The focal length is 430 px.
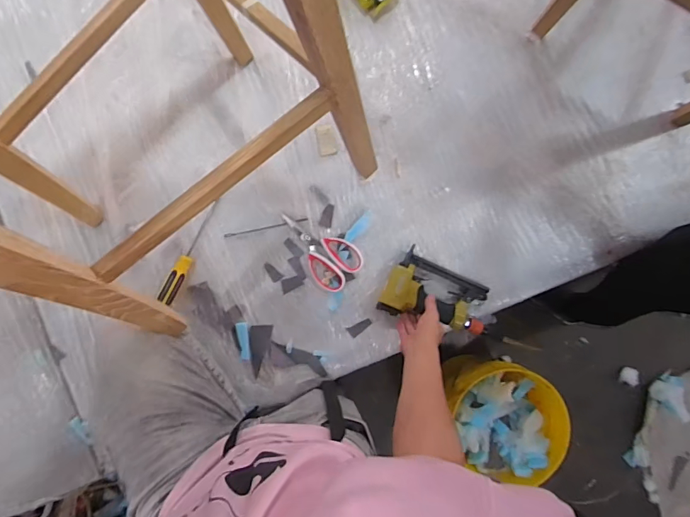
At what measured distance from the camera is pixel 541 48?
0.88m

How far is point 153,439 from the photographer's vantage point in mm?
599

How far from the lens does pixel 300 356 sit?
0.84 meters

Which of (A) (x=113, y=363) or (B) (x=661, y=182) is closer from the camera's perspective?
(A) (x=113, y=363)

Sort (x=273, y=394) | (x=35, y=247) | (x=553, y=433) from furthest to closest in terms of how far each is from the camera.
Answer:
1. (x=553, y=433)
2. (x=273, y=394)
3. (x=35, y=247)

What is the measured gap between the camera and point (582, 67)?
0.89m

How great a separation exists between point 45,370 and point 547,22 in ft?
3.85

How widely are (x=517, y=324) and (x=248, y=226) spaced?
3.261ft

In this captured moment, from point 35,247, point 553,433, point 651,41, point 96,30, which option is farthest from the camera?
point 553,433

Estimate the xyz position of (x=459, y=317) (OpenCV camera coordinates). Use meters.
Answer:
(0.223, 0.115, 0.820)

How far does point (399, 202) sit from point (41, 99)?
0.59 metres

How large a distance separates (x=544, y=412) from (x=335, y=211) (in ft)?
2.79

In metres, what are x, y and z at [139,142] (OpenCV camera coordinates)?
(-0.389, -0.220, 0.825)

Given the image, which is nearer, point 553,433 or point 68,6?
point 68,6

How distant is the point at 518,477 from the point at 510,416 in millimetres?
163

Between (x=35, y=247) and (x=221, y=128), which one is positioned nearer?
(x=35, y=247)

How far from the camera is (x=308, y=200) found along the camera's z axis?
845mm

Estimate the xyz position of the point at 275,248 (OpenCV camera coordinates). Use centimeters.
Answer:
(-13.6, -2.0, 84.4)

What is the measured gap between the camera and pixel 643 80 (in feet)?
2.98

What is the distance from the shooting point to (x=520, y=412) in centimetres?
121.5

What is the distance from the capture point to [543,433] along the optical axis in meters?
1.19

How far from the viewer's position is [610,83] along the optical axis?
2.946 feet

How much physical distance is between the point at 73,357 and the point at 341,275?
1.730ft
